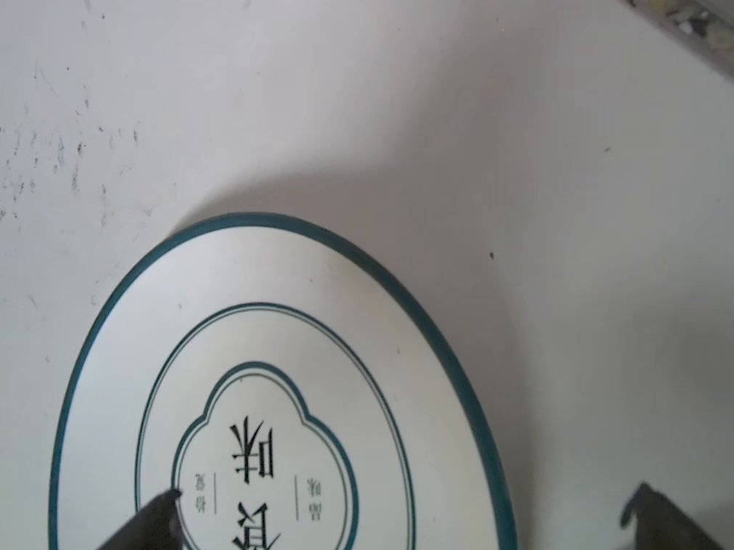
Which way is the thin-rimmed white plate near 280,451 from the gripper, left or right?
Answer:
left
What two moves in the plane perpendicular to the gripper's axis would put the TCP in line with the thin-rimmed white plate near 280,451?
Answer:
0.041 m to the left, 0.043 m down
